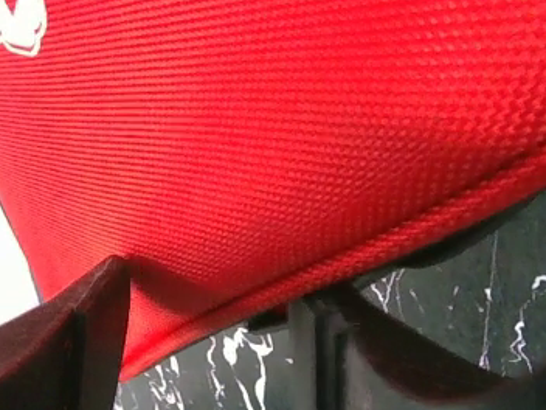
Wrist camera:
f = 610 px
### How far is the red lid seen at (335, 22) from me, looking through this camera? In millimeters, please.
93

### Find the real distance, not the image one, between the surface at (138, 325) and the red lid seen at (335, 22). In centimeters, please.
10.1

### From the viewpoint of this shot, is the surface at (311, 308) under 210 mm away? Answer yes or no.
Yes.

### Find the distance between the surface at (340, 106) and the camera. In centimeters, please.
9.6

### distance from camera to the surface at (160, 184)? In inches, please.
5.2

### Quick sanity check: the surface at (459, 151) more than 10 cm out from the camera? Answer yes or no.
No.

